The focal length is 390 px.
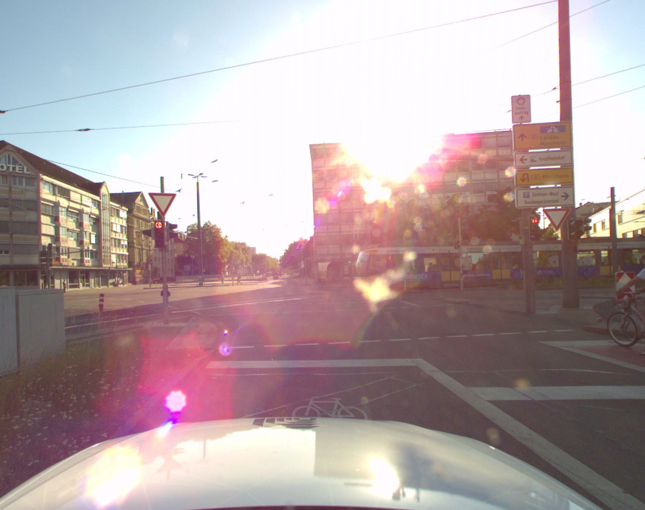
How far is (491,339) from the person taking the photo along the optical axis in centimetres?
871

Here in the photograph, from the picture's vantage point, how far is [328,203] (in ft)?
184

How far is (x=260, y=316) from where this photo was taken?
13.3 m

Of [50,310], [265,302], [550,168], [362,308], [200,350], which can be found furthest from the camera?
[265,302]

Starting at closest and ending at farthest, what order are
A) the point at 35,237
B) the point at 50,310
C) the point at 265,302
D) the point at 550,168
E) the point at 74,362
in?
the point at 74,362 → the point at 50,310 → the point at 550,168 → the point at 265,302 → the point at 35,237

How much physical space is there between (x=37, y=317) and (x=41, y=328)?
6.8 inches

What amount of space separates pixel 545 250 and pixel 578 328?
2300 cm

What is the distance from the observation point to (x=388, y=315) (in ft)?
43.6

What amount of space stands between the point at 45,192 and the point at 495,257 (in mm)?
57210

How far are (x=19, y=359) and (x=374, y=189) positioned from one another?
5358cm

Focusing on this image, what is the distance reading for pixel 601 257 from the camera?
103 feet

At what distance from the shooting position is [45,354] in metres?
4.93

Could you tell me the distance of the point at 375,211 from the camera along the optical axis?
5034cm

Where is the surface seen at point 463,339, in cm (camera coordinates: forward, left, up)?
(866, -297, -180)

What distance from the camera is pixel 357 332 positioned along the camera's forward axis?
9662 millimetres

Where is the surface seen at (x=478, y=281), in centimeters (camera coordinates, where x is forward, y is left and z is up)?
(2891, -1089, -187)

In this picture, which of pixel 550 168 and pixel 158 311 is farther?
pixel 158 311

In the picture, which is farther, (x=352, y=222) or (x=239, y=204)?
(x=352, y=222)

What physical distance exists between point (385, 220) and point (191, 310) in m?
36.6

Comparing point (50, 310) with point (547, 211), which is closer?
point (50, 310)

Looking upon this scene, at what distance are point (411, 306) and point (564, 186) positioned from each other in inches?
260

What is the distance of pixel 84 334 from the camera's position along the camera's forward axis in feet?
18.5

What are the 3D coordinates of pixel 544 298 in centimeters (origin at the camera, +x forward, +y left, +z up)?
(1860, -984, -196)
